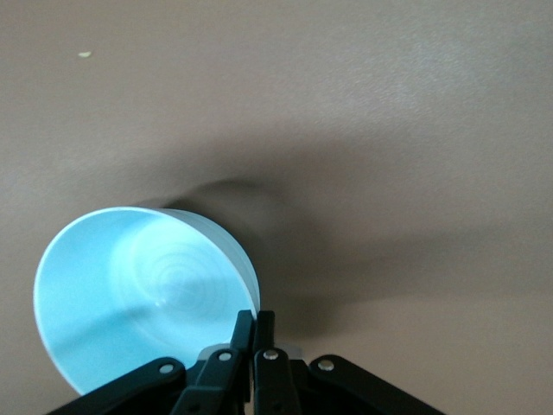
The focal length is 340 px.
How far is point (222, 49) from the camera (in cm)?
16.9
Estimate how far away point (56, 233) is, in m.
0.21
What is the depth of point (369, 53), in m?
0.16
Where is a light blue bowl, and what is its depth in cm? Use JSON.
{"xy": [139, 285], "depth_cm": 19.8}
